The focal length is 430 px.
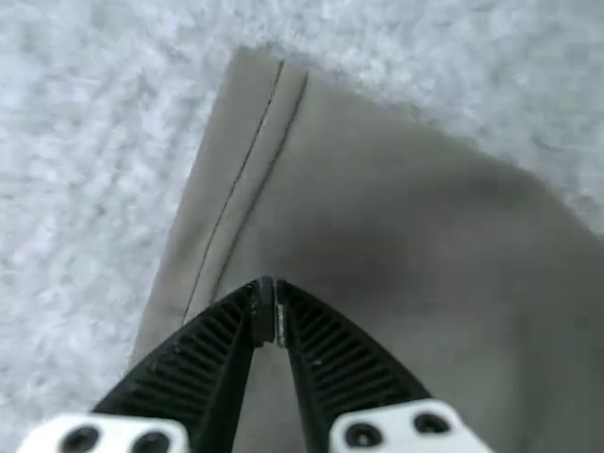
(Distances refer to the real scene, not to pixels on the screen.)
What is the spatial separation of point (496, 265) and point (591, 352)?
43mm

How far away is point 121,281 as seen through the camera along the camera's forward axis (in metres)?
0.134

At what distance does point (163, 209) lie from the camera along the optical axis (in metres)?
0.125

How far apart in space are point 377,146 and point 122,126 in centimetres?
7.0

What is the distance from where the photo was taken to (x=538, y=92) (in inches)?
4.69

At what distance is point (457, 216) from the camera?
126mm

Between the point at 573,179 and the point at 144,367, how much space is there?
12.8cm

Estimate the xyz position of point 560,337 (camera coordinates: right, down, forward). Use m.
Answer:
(0.083, 0.036, 0.133)

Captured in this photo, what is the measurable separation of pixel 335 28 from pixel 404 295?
0.078m

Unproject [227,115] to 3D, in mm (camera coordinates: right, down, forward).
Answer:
(-17, -28, 116)

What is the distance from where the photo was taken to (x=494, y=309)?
0.431 ft

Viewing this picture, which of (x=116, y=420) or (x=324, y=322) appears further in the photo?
(x=324, y=322)

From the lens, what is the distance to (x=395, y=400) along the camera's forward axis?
0.081 metres

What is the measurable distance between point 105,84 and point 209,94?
2.7cm

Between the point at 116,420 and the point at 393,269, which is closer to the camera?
the point at 116,420

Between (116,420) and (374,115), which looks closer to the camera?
(116,420)

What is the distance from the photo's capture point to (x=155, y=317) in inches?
5.33

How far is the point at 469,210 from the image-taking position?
0.125 metres

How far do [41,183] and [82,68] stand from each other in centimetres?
3.5

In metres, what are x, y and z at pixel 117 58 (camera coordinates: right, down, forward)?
(-0.045, -0.042, 0.111)

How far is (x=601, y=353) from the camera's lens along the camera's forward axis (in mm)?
134
